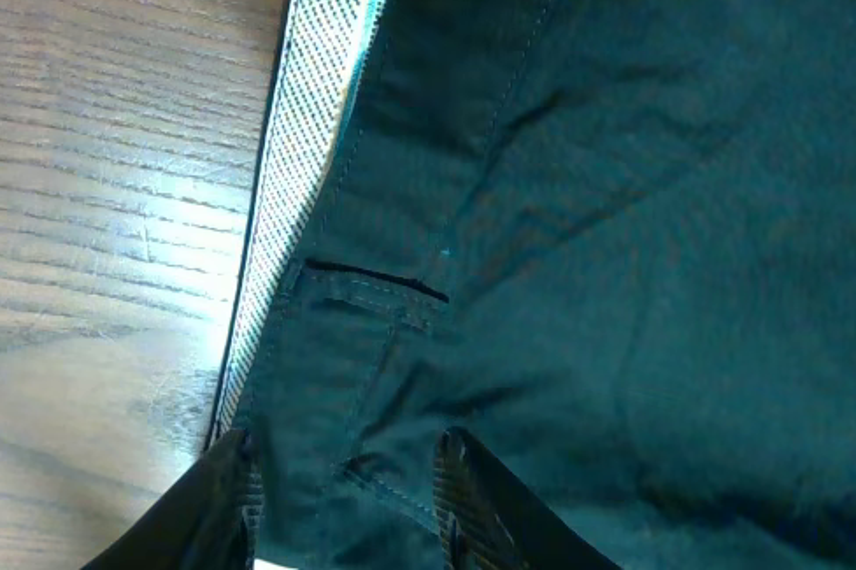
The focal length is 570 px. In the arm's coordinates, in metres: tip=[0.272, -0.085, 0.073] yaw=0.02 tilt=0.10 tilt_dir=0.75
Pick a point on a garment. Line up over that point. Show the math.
Garment: pixel (595, 279)
Spot straight below the gripper: (324, 264)
Error right in the picture ≈ 0.086 m
Error up in the picture ≈ -0.007 m
Picture right, in the arm's axes = (cos(yaw), sin(yaw)) = (cos(0.02), sin(0.02)) = (1.000, 0.020)
Picture up, in the arm's axes = (-sin(yaw), cos(yaw)) = (-0.020, 1.000)
Move = error right × picture right + error up × picture up = 0.086 × (1.000, 0.020) + (-0.007) × (-0.020, 1.000) = (0.086, -0.005) m
New position = tip + move = (0.272, -0.085) + (0.086, -0.005) = (0.358, -0.090) m
Distance to move = √(0.086² + (-0.005)²) = 0.086 m
Lined up already (within 0.02 m)? 0.086 ≥ 0.02, so no
